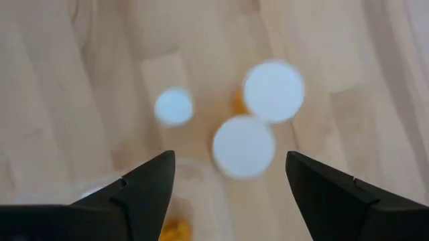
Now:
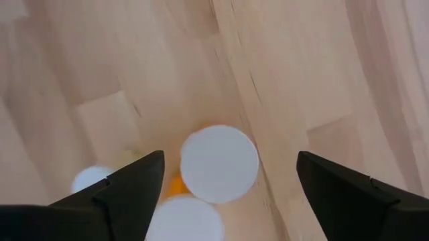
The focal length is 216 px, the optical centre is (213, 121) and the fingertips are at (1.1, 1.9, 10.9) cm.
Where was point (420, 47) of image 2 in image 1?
[420, 33]
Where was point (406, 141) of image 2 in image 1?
[411, 110]
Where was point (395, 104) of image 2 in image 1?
[401, 78]
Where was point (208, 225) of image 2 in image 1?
[262, 141]
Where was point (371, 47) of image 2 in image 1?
[381, 29]
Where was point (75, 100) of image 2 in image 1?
[139, 56]
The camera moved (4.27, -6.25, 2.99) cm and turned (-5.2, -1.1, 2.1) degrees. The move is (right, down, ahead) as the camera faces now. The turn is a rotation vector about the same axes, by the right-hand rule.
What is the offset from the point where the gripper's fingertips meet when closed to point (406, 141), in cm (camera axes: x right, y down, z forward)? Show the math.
Match in image 1: (411, 110)
Lens distortion: small
Without the rotation = (411, 110) rotated by (5.2, 1.1, -2.1) degrees = (420, 82)
Disparity in y = 82 - 141 = -59 px
Pixels from centre = 82 - 121 = -39 px
Depth = (focal length * move down - pixels from centre * move ahead) / disparity = (216 * (-6.25) - (-39) * 2.99) / (-59) = (-1350 - (-116.61)) / (-59) = -1233.39 / (-59) = 20.9 cm
Right of the camera ~ 18.9 cm
Down from the camera ~ 1.9 cm
Offset = (right, down, depth) - fingertips = (18.9, 1.9, 20.9) - (1.1, 1.9, 10.9) = (17.8, 0.0, 10.0) cm
Would the fingertips close on that exact spot? no
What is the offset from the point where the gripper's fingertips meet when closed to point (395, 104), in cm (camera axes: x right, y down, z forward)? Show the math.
Match in image 1: (401, 78)
Lens distortion: small
Without the rotation = (401, 78) rotated by (5.2, 1.1, -2.1) degrees = (411, 49)
Disparity in y = 49 - 104 = -55 px
Pixels from centre = 49 - 121 = -72 px
Depth = (focal length * move down - pixels from centre * move ahead) / disparity = (216 * (-6.25) - (-72) * 2.99) / (-55) = (-1350 - (-215.28)) / (-55) = -1134.72 / (-55) = 20.6 cm
Right of the camera ~ 17.6 cm
Down from the camera ~ -1.7 cm
Offset = (right, down, depth) - fingertips = (17.6, -1.7, 20.6) - (1.1, 1.9, 10.9) = (16.5, -3.6, 9.7) cm
Would the fingertips close on that exact spot? no
